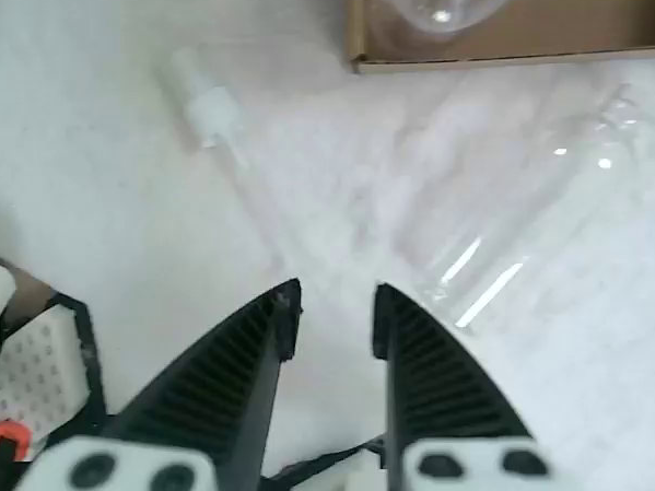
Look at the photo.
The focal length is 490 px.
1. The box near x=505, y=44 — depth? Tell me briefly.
About 20.9 centimetres from the camera.
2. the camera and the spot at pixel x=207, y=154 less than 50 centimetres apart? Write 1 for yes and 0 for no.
1
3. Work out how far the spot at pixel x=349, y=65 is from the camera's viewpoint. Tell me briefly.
The depth is 21.6 centimetres.
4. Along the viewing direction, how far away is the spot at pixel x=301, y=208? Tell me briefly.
It's roughly 23.0 centimetres from the lens.
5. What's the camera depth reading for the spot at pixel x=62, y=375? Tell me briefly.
24.6 centimetres from the camera.
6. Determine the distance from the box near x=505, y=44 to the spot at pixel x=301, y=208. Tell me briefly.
That's roughly 11.3 centimetres.
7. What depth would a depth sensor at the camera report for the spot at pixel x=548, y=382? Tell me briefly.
23.7 centimetres.
